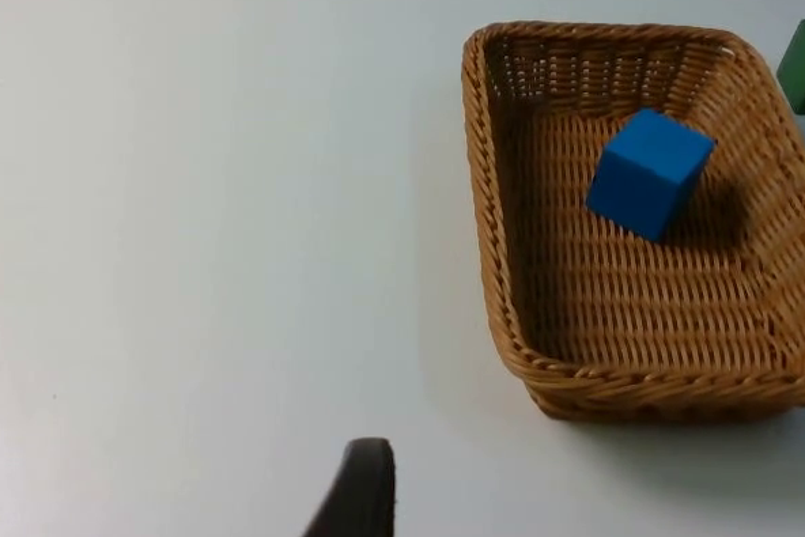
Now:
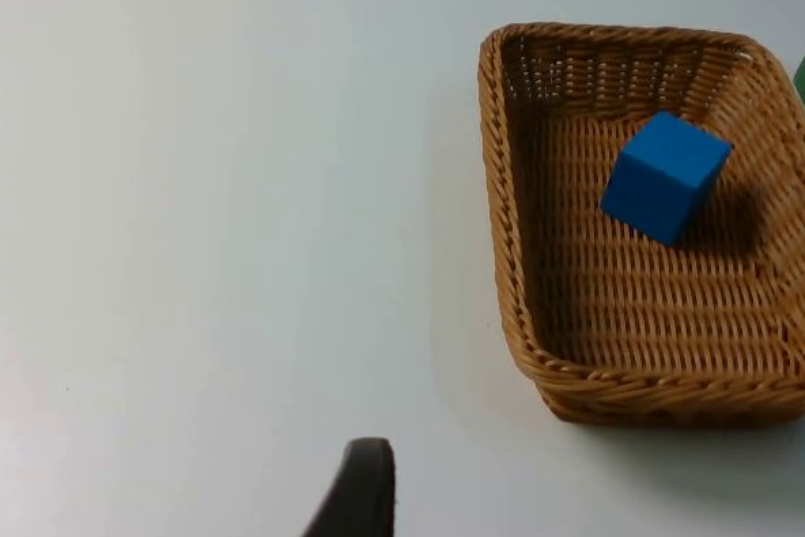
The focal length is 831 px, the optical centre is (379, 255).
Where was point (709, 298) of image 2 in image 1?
[695, 293]
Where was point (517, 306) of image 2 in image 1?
[503, 305]
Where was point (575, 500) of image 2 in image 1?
[565, 498]
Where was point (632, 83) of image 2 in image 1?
[616, 80]
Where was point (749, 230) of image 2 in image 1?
[734, 224]
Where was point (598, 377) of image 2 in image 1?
[586, 374]
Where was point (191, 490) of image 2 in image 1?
[180, 496]
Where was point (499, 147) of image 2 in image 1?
[483, 146]
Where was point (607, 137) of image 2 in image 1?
[591, 135]
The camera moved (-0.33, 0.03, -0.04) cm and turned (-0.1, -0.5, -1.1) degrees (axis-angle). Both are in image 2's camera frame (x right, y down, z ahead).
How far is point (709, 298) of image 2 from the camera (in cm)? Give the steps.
In image 1: (695, 293)
Lens distortion: small
Without the rotation = (695, 293) rotated by (0.1, 0.5, 1.1) degrees = (703, 298)
Shift in x = 703 - 709 = -6 px, too small to triangulate
Depth ≈ 49.3 cm
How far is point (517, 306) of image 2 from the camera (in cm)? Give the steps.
In image 1: (503, 305)
Lens distortion: small
Without the rotation = (503, 305) rotated by (0.1, 0.5, 1.1) degrees = (509, 306)
Shift in x = 509 - 517 = -8 px, too small to triangulate
Depth ≈ 42.0 cm
